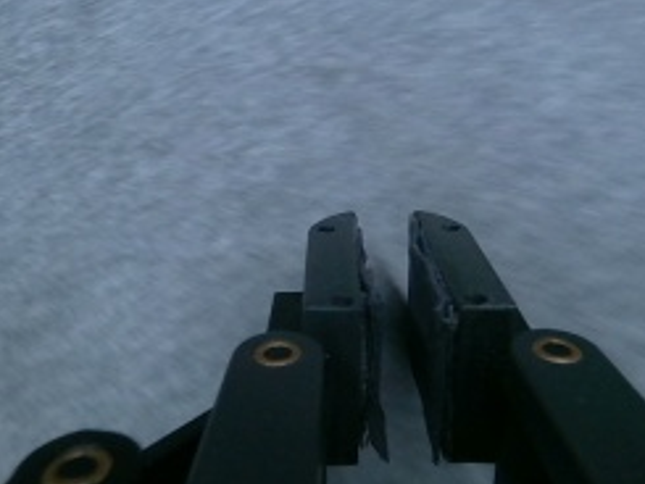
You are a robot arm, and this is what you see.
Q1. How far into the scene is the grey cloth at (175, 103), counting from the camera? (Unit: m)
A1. 0.138

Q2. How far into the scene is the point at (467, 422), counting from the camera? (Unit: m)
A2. 0.076

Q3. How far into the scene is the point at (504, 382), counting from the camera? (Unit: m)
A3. 0.069

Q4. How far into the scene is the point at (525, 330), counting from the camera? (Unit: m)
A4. 0.074

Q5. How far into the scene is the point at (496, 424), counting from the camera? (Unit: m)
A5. 0.076

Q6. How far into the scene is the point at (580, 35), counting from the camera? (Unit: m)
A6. 0.144

